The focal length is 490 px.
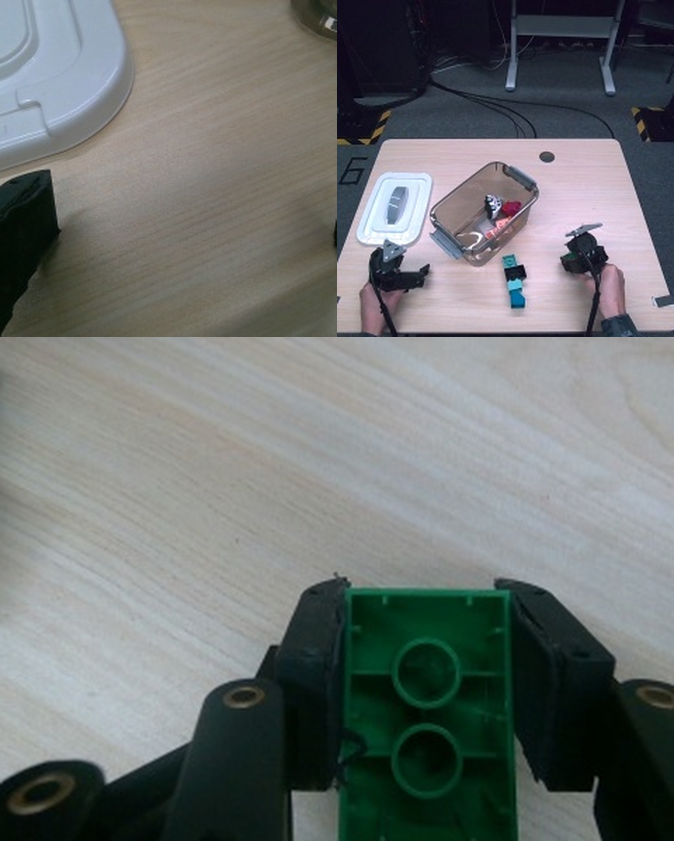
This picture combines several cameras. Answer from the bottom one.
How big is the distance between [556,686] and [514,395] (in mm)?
90

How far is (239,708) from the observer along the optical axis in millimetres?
67

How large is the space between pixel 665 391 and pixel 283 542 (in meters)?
0.111

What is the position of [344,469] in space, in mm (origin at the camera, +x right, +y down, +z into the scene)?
(2, -32, 128)

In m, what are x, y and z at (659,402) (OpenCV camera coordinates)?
(0.087, -0.051, 0.123)

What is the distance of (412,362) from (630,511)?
0.232 feet

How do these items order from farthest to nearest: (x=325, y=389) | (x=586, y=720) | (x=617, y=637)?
1. (x=325, y=389)
2. (x=617, y=637)
3. (x=586, y=720)

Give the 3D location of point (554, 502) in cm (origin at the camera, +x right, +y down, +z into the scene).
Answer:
(5.6, -2.2, 12.0)

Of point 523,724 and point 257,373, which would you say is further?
point 257,373

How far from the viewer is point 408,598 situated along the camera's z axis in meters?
0.085

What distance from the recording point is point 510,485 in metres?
0.122

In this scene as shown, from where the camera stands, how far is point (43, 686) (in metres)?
0.124

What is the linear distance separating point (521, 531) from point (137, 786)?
100mm

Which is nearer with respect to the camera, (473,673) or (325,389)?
(473,673)

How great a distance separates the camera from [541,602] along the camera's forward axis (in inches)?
3.28

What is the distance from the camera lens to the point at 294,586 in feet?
0.402

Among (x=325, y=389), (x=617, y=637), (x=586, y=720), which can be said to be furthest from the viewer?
(x=325, y=389)

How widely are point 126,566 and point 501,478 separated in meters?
0.099

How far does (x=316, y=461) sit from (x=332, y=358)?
3.2cm

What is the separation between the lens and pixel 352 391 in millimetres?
132

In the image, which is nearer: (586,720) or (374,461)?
(586,720)

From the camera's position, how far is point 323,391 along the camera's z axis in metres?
0.133

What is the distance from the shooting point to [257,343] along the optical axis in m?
0.138
